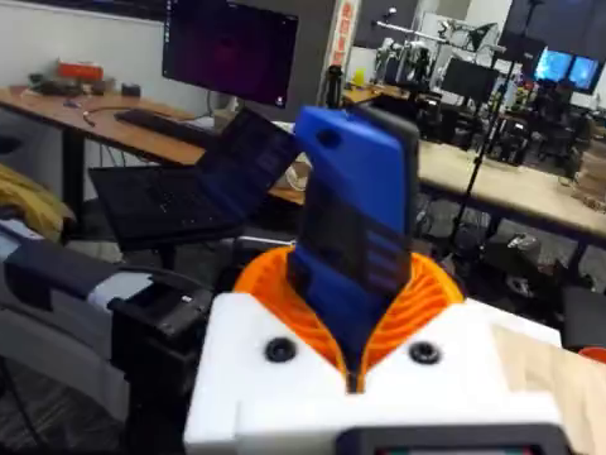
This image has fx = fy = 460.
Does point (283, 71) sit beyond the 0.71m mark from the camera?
Yes
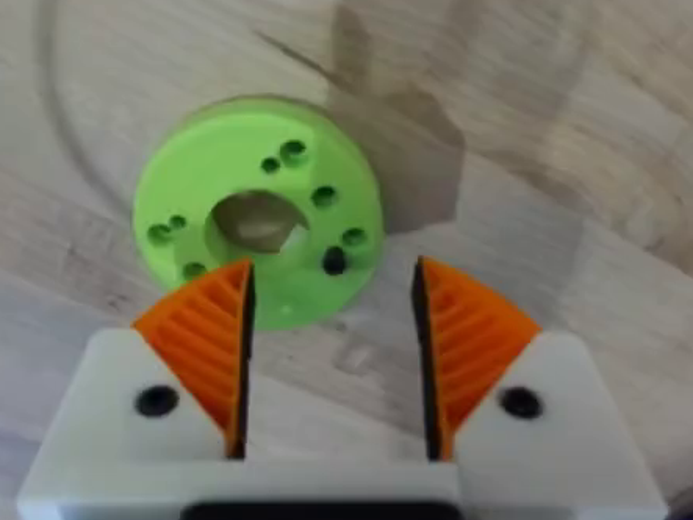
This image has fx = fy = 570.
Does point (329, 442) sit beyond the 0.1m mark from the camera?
Yes
